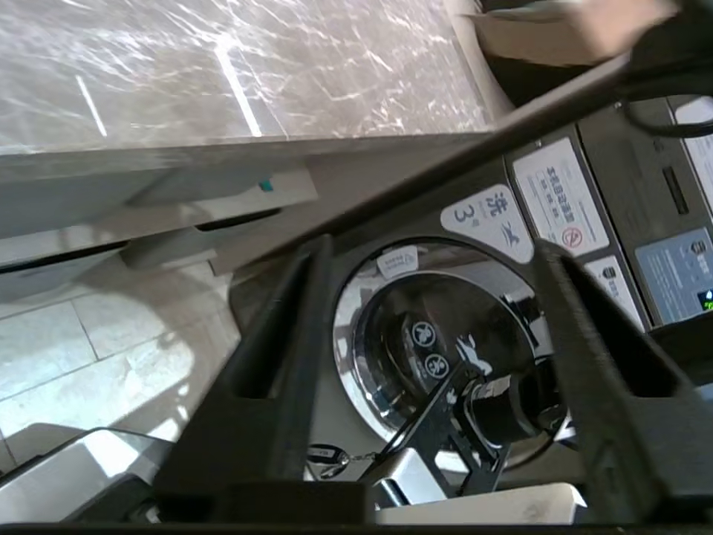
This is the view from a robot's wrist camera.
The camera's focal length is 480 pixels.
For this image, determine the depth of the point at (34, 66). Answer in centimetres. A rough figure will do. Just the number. 29
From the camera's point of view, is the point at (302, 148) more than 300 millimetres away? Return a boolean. True
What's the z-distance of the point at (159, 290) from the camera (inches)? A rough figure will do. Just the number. 50
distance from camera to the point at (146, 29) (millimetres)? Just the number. 360
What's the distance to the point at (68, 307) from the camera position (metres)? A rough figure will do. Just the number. 1.10
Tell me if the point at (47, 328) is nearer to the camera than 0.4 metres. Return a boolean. False
